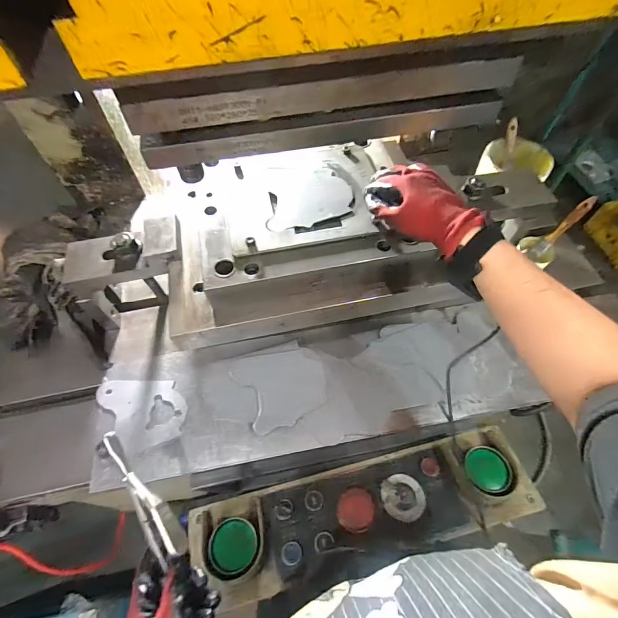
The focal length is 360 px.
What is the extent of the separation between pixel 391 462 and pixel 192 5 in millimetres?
648

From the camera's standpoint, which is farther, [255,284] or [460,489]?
[460,489]

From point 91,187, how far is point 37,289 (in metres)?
0.288

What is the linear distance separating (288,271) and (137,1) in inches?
14.00

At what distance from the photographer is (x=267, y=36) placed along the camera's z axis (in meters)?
0.159

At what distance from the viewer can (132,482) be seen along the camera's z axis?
409 mm

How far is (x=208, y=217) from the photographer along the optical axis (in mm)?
534

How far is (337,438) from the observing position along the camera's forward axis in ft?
1.806

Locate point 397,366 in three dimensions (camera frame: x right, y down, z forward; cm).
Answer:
(14.7, 9.7, 59.8)

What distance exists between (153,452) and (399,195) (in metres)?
0.505

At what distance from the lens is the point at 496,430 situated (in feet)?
2.119

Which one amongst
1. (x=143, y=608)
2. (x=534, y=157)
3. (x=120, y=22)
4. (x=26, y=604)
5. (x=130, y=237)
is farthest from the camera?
(x=26, y=604)

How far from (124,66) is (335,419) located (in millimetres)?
510

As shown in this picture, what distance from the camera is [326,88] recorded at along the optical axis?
0.278 m

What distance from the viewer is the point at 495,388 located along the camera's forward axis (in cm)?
61.5

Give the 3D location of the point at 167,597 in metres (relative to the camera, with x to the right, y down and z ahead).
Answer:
(-0.143, 0.291, 0.361)

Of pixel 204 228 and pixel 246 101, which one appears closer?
pixel 246 101

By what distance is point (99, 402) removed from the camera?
0.583 metres

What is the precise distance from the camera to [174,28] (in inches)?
5.87

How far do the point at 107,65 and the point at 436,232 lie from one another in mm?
319

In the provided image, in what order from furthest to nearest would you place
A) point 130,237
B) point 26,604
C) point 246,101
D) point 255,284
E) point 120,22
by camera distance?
point 26,604 > point 130,237 > point 255,284 > point 246,101 > point 120,22

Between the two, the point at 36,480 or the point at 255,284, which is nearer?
the point at 255,284

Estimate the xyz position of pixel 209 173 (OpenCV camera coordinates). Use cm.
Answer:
(-15.9, -21.7, 57.4)
